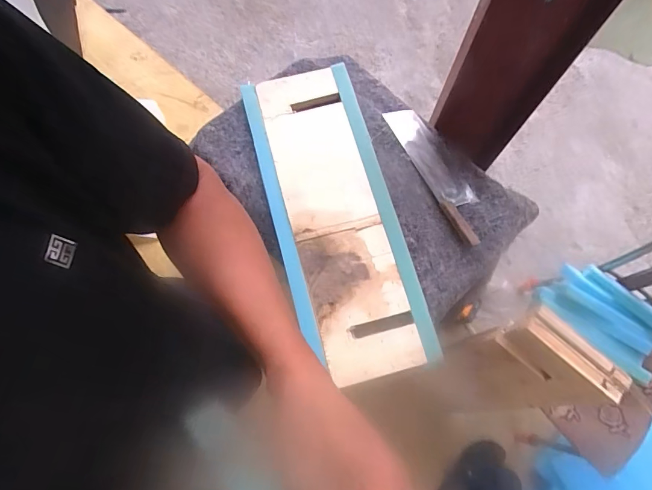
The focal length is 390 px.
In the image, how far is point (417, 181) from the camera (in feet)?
3.073

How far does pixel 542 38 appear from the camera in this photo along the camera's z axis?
735 mm

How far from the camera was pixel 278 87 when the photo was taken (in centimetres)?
100.9

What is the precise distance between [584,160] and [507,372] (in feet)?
4.134

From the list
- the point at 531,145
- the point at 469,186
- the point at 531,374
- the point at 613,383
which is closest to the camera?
the point at 613,383

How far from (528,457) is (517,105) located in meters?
1.131

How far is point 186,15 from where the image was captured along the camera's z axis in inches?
84.42

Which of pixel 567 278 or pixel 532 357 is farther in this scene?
pixel 567 278

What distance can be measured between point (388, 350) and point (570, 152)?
1437 millimetres

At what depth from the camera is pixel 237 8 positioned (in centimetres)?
214.3

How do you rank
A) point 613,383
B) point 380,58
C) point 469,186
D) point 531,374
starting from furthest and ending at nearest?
point 380,58 → point 469,186 → point 531,374 → point 613,383

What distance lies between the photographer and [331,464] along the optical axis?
0.818ft

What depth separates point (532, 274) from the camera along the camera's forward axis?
1.513 m

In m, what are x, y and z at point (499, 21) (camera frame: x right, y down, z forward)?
(0.327, -0.420, 0.736)

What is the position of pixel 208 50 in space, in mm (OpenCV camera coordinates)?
(-619, -1026, 2066)

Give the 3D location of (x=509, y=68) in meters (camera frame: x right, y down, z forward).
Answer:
(0.385, -0.370, 0.820)

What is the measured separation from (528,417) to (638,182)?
3.779 feet

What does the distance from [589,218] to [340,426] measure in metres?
1.745

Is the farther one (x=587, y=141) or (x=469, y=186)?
(x=587, y=141)

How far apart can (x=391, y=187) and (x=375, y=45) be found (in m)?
1.460

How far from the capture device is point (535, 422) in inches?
50.54

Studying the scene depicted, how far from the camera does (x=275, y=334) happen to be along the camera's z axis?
310 millimetres
